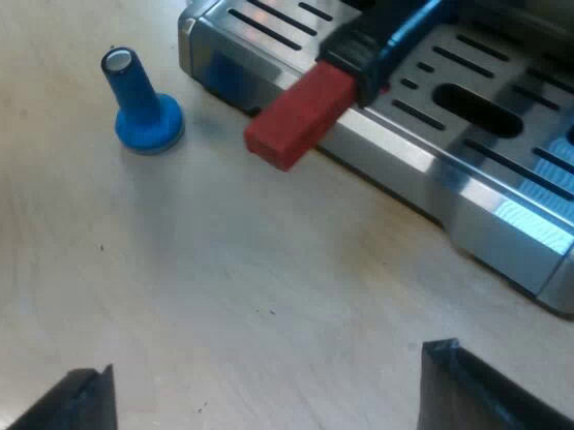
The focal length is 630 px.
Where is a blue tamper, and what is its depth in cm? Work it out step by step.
Pixel: (150, 118)
Opposite edges: (101, 65), (170, 146)
Span in pixels = sqrt((170 - 101)**2 + (146 - 65)**2) = 106 px
Real span ~ 7.3 cm
Distance = focal length * real span / span in pixels = 630 * 7.3 / 106 = 43.4 cm
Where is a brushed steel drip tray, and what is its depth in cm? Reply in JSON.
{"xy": [469, 134], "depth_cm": 35.9}
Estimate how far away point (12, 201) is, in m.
0.47
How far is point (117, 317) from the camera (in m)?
0.41
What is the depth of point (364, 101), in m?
0.27
